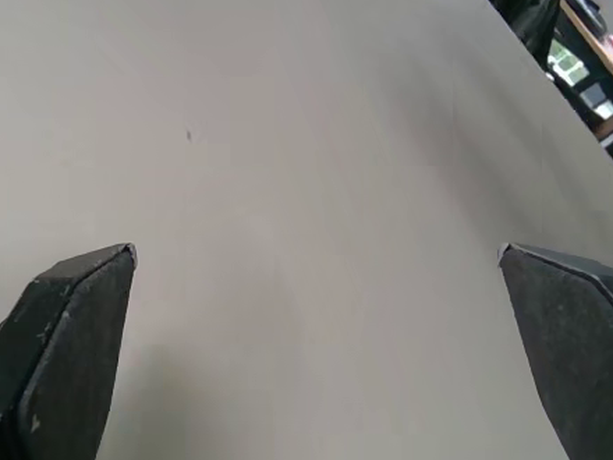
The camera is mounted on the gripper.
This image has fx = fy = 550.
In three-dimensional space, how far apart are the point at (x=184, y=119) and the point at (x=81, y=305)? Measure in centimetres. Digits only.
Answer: 12.0
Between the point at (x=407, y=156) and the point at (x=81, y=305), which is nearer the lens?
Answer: point at (x=81, y=305)
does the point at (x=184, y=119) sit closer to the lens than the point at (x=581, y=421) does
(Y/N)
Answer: N
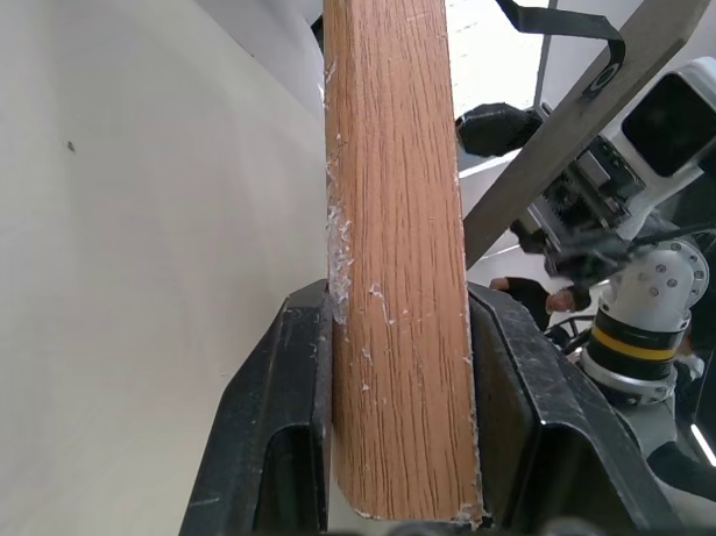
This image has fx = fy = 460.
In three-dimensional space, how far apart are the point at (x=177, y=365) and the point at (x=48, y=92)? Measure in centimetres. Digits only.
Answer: 11.0
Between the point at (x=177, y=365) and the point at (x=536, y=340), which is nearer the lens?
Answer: point at (x=536, y=340)
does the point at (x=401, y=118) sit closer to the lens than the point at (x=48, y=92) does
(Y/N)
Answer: Y
